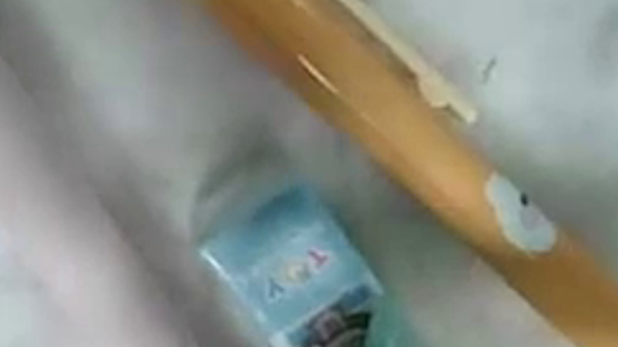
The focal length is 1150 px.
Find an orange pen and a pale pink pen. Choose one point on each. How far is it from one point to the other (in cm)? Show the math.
Orange pen: at (389, 128), depth ≈ 15.6 cm
Pale pink pen: at (14, 187), depth ≈ 14.7 cm
Offset in the image plane ≈ 4.9 cm
Depth offset = 15.6 - 14.7 = 0.9 cm
Total distance = √(offset in the image plane² + depth offset²) = √(4.9² + 0.9²) = 5.0 cm
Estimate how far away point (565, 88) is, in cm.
17.1
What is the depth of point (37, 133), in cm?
14.8
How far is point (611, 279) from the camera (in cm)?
17.5
